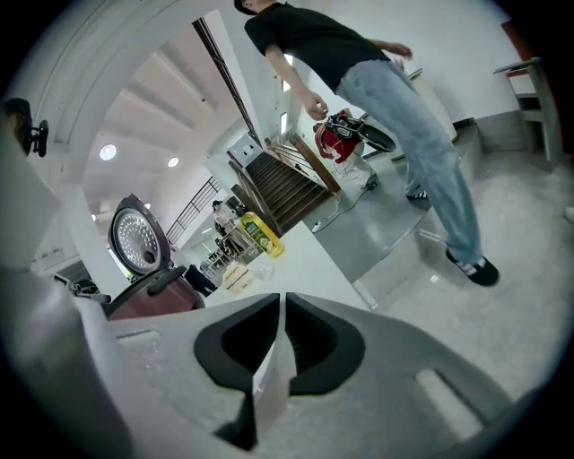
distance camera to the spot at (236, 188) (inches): 92
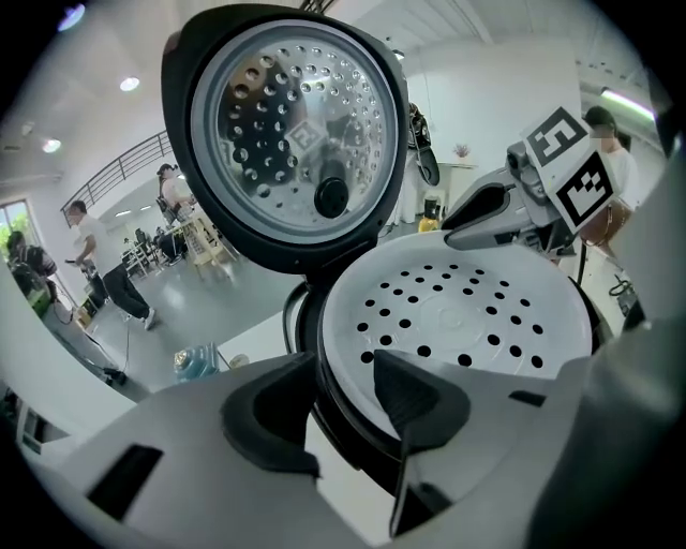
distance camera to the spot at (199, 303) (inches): 54
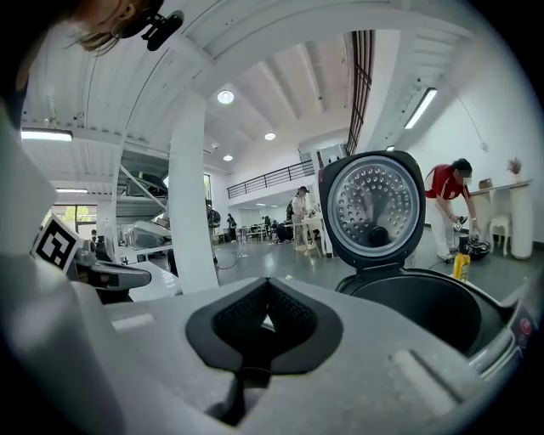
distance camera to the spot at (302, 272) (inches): 75
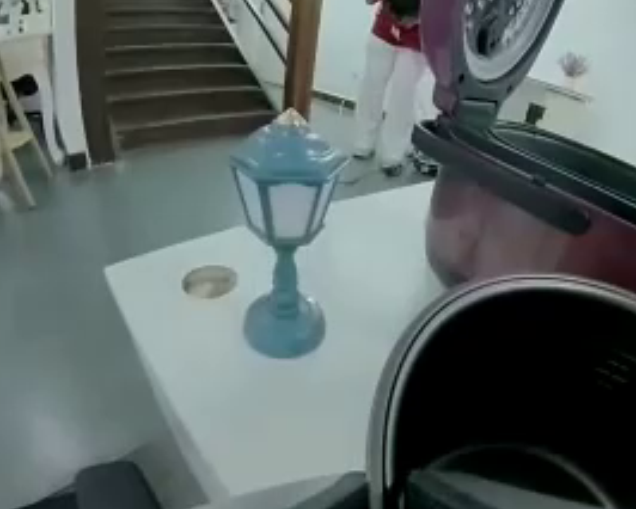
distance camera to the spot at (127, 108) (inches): 88
